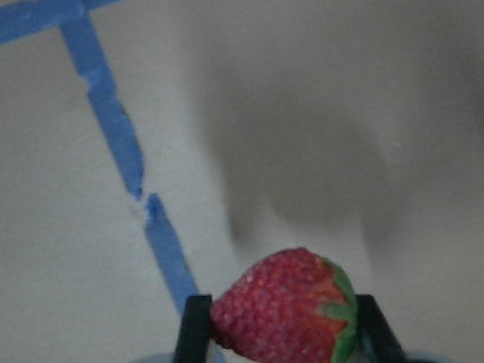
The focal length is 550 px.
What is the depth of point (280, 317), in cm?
13.2
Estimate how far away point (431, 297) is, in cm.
17.9
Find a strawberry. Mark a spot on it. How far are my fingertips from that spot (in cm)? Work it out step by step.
Where the fingertips would meet: pixel (279, 328), depth ≈ 16.0 cm
Strawberry: pixel (287, 317), depth ≈ 13.2 cm
Forward = object depth - fingertip depth = 13.2 - 16.0 = -2.8 cm
Right of the fingertips ≈ 0.0 cm
Down from the fingertips ≈ -1.3 cm
Straight-line distance = sqrt(forward^2 + right^2 + down^2) = sqrt((-2.8)^2 + 0.0^2 + (-1.3)^2) = 3.1 cm
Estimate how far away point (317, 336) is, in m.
0.132
